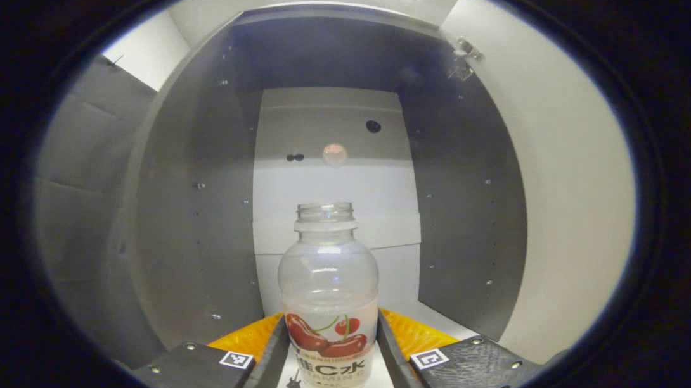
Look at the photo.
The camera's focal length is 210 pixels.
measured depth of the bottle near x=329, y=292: 101 millimetres.
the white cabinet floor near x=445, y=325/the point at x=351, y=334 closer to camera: The point at x=351, y=334.
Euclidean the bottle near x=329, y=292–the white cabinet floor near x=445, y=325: 304 millimetres.
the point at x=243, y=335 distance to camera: 88 millimetres.
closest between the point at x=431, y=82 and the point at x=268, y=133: The point at x=431, y=82.
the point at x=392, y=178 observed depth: 441 millimetres.
